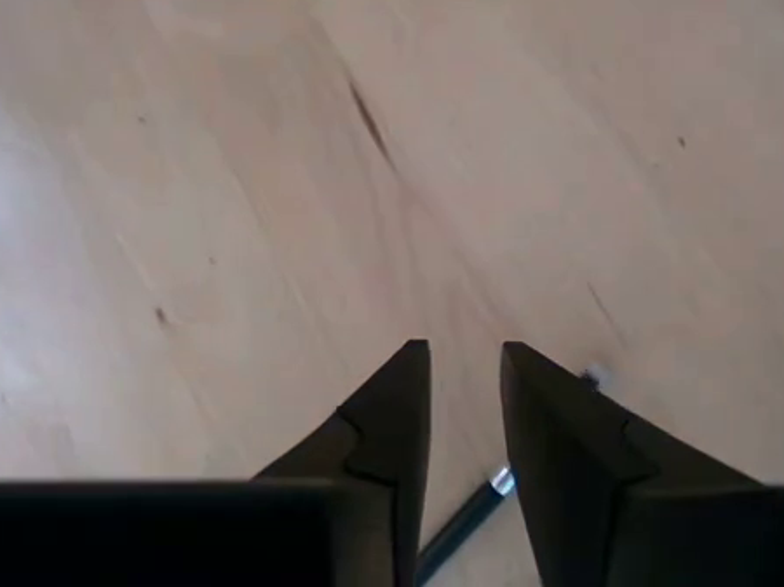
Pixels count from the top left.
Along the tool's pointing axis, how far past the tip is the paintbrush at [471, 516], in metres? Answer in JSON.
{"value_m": 0.018}
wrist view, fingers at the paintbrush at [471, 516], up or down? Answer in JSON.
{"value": "down"}
